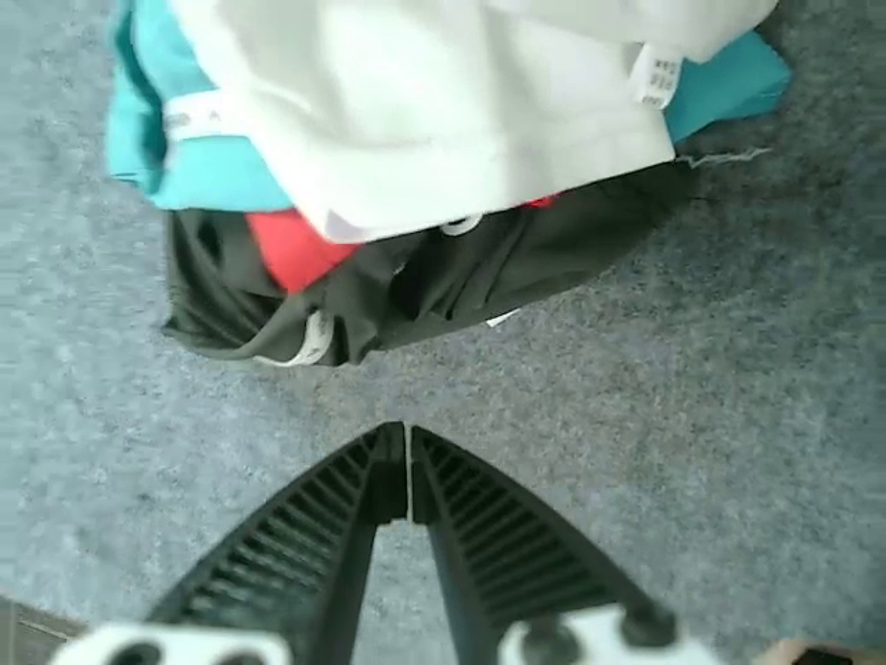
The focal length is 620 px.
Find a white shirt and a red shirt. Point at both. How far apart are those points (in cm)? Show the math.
White shirt: at (443, 112), depth ≈ 12.2 cm
Red shirt: at (295, 248), depth ≈ 13.6 cm
Offset across the image ≈ 4.0 cm
Depth offset = 13.6 - 12.2 = 1.4 cm
Distance = √(offset across the image² + depth offset²) = √(4.0² + 1.4²) = 4.2 cm
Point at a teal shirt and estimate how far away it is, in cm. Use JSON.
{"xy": [201, 160], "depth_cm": 16.2}
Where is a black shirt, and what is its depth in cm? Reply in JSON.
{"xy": [457, 284], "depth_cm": 21.1}
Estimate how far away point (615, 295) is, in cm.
22.1
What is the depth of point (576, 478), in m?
0.23
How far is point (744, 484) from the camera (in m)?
0.21
